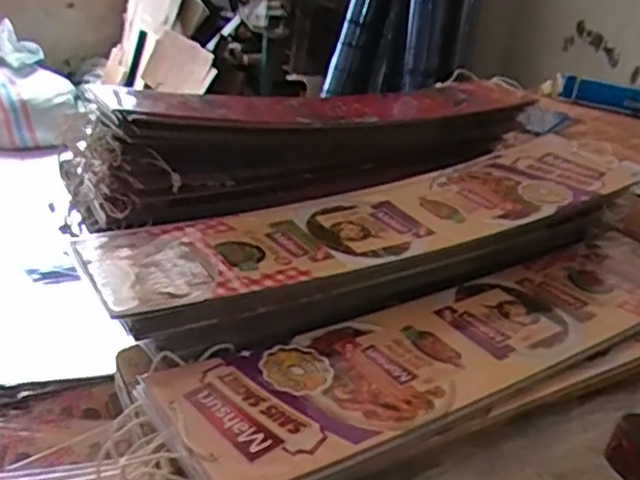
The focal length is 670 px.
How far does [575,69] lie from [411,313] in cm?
183.3

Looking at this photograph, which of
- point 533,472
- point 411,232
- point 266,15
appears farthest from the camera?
point 266,15

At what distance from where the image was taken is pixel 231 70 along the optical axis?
267.5cm

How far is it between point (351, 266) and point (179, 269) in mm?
140

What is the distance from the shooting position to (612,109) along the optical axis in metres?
1.34

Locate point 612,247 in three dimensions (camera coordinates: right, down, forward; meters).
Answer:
(0.326, 0.008, 0.747)

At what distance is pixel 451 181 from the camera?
28.52 inches

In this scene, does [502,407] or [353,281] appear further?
[353,281]

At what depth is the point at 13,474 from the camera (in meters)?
1.49

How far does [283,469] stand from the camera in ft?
1.32

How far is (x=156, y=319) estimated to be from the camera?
47.1 centimetres

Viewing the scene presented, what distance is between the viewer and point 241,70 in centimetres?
264.3

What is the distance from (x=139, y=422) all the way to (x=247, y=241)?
0.593 feet

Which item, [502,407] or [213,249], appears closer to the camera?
[502,407]

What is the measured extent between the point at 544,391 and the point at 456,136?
1.430ft

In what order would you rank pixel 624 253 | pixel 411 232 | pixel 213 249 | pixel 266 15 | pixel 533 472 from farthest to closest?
1. pixel 266 15
2. pixel 624 253
3. pixel 411 232
4. pixel 213 249
5. pixel 533 472

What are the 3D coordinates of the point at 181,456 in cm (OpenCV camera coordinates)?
(-8.4, 13.1, 40.5)

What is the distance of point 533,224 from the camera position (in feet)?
2.16

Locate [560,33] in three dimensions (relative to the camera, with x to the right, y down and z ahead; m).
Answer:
(0.816, -0.703, 2.277)

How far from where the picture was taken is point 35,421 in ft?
5.14

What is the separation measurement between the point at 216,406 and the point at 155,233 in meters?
0.20

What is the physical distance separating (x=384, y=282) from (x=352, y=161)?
0.829 feet

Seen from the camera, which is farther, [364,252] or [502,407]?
[364,252]
